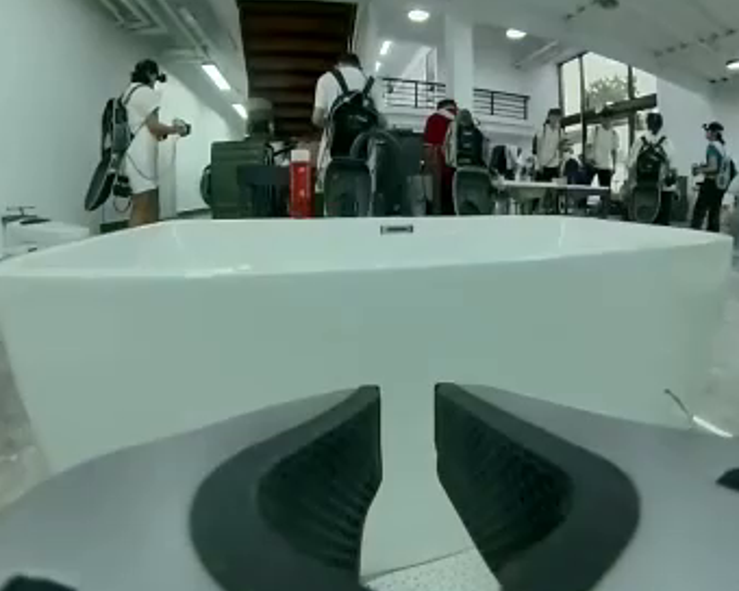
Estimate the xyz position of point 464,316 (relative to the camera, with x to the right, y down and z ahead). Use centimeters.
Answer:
(11.2, 2.7, 38.5)

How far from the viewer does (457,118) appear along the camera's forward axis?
190.6 cm

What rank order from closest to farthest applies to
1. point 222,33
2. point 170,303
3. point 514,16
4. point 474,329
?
point 170,303 → point 474,329 → point 514,16 → point 222,33

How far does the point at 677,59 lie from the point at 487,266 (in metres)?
5.696

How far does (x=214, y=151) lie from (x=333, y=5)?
1.918 meters

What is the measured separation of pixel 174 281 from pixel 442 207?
7.587ft

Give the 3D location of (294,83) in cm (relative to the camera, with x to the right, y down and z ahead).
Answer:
(-95.8, -249.2, 338.2)

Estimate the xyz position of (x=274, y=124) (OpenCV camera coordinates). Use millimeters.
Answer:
(-1264, -2145, 3791)

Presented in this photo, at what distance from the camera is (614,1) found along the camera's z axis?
5.425 feet

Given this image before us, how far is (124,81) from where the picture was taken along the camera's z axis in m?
2.563

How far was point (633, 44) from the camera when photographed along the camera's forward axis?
2.674 meters

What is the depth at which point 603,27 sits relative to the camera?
249.0 cm

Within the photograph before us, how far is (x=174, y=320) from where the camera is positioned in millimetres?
326

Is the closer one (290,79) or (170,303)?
(170,303)

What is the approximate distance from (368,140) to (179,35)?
3008 millimetres

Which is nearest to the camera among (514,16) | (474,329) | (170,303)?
(170,303)

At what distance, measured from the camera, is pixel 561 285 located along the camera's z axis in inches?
15.86

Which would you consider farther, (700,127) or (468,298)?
(700,127)

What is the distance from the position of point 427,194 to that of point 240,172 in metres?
1.432

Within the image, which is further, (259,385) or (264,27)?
(264,27)

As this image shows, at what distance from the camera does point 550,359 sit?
1.442 ft

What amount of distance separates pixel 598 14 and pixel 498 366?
4.323 m

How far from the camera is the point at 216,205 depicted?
8.933 ft
